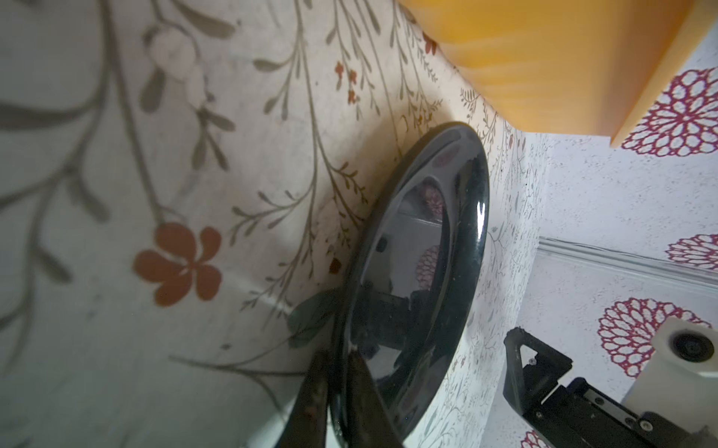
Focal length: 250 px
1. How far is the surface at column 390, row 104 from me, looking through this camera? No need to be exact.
99 mm
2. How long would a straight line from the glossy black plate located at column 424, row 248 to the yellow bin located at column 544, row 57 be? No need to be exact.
89 mm
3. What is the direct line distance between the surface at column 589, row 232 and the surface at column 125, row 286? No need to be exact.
993 mm
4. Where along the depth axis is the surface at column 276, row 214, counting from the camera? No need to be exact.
71 mm
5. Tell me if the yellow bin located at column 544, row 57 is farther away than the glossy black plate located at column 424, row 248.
no
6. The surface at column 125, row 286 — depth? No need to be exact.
49 mm
